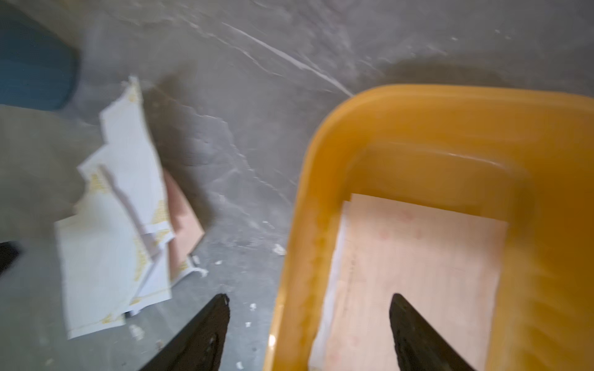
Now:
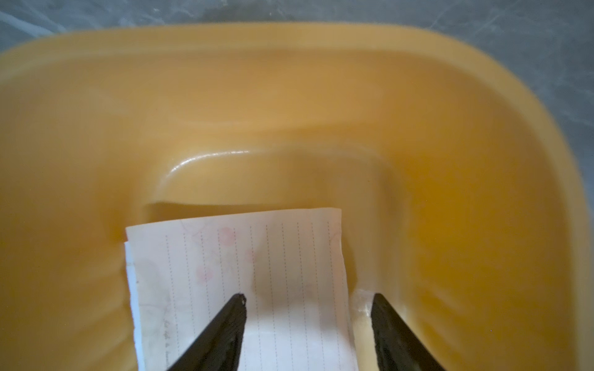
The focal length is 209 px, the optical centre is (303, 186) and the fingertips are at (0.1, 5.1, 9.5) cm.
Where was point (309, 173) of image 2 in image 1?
[459, 173]
